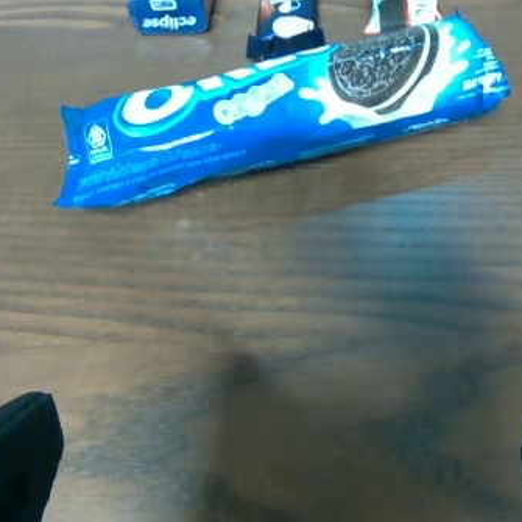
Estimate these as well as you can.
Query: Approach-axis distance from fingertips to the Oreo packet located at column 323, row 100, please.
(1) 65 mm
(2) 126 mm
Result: 2
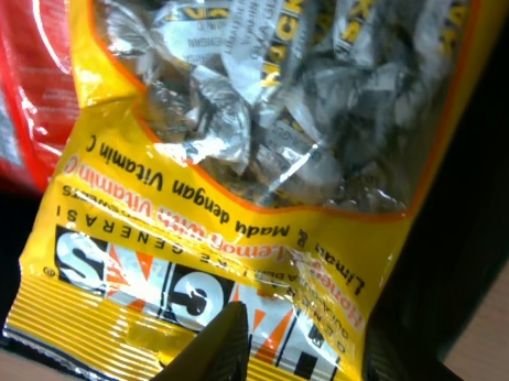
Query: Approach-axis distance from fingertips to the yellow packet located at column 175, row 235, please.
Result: 5 mm
